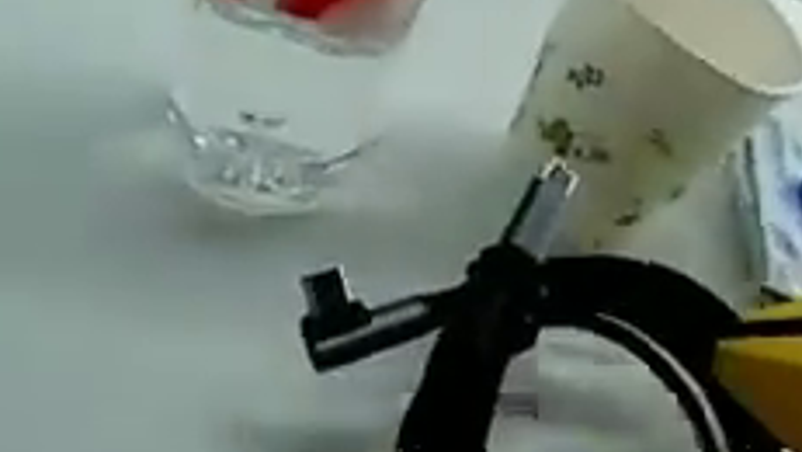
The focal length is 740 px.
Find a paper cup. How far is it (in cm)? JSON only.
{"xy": [647, 78], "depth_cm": 16.9}
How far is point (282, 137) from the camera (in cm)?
17.3
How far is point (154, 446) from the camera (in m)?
0.142
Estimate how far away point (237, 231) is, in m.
0.185
